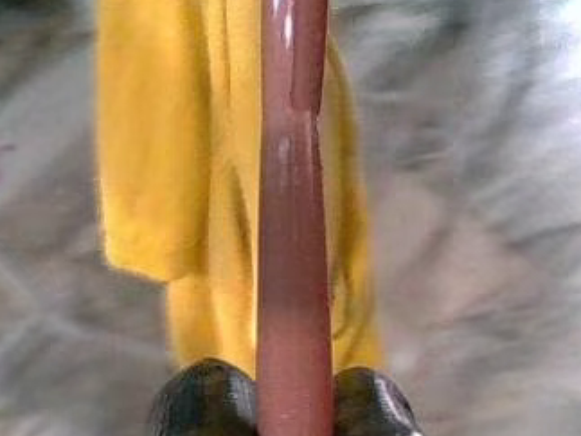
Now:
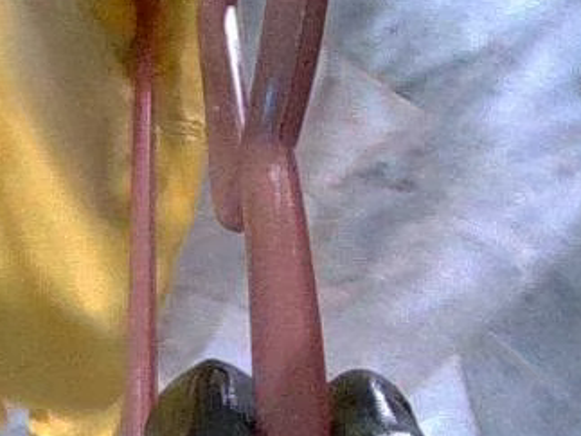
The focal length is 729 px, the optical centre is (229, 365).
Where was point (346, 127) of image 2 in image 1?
[458, 274]
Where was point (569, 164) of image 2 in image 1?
out of view
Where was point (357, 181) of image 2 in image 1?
[463, 324]
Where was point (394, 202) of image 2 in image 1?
[498, 349]
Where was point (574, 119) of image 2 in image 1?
out of view
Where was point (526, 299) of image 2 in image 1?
out of view
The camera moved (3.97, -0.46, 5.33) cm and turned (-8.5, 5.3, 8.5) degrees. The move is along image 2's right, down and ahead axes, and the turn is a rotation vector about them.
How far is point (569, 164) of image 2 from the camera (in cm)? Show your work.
Match in image 1: out of view, so can't triangulate
Depth: about 91.7 cm
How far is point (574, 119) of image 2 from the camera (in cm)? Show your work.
Match in image 1: out of view, so can't triangulate
Depth: about 94.2 cm
